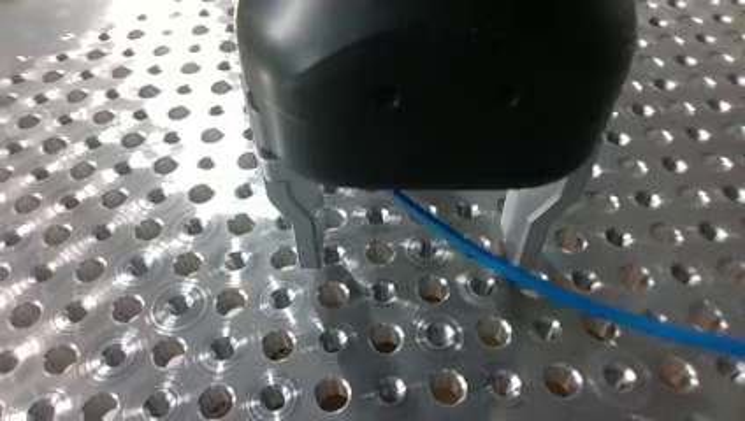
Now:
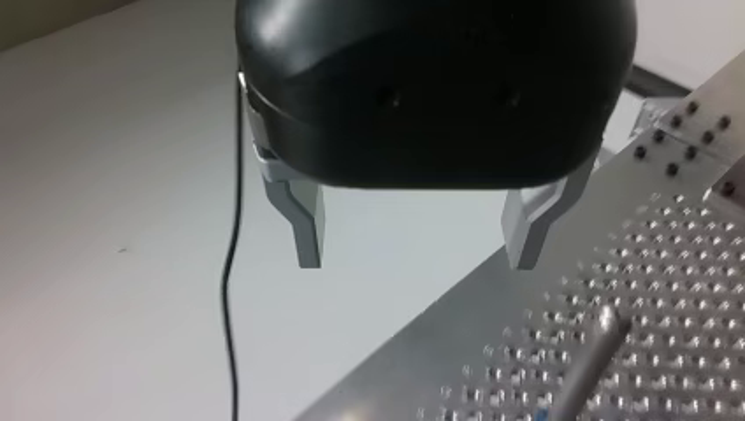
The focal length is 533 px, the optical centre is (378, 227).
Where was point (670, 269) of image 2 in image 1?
out of view
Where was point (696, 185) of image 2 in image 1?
out of view
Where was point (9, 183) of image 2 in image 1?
out of view
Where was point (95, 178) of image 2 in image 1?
out of view
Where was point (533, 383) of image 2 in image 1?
out of view
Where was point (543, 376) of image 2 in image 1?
out of view
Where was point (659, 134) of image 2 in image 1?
out of view
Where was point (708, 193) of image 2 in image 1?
out of view
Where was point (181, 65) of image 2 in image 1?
out of view
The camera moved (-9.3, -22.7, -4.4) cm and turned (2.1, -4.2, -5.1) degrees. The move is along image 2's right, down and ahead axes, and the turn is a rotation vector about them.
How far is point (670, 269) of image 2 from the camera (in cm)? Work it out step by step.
Same point in image 1: out of view, so can't triangulate
Depth ≈ 38.5 cm
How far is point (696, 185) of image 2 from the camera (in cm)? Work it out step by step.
Same point in image 1: out of view, so can't triangulate
Depth ≈ 43.6 cm
